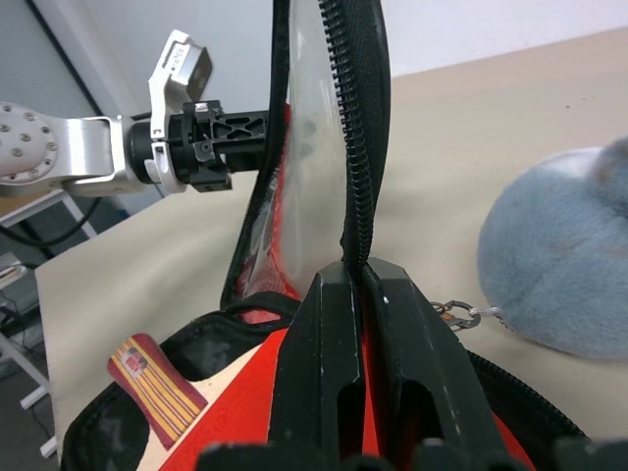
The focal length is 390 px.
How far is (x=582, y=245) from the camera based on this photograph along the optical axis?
12.6cm

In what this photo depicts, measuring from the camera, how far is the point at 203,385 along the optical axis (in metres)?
0.20

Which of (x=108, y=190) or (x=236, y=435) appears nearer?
(x=236, y=435)

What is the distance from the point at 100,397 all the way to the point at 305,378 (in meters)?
0.21

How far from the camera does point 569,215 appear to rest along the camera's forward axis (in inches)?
5.08

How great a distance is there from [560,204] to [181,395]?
0.629 feet

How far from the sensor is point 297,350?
6.6 cm

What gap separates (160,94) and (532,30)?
541 mm

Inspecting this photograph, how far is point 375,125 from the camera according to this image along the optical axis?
0.07 metres

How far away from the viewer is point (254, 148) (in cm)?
27.5

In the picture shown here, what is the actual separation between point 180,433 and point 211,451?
156 millimetres

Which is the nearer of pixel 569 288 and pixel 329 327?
pixel 329 327

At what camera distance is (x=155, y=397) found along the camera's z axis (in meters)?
0.20

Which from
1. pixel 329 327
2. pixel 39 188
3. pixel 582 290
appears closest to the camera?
pixel 329 327

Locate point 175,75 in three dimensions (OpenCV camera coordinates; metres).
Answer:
(-0.101, -0.121, 0.288)

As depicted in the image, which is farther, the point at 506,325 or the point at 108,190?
the point at 108,190

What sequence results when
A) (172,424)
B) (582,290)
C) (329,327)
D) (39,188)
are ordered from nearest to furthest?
1. (329,327)
2. (582,290)
3. (172,424)
4. (39,188)

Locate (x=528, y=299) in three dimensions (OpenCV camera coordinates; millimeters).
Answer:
(84, 24, 147)

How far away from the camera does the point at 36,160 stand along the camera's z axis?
9.79 inches

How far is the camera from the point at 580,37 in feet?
1.65

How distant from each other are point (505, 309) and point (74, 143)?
0.28 meters

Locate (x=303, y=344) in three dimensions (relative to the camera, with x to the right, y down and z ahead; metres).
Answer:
(-0.001, 0.019, 0.067)

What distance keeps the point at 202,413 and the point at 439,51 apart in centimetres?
69.6
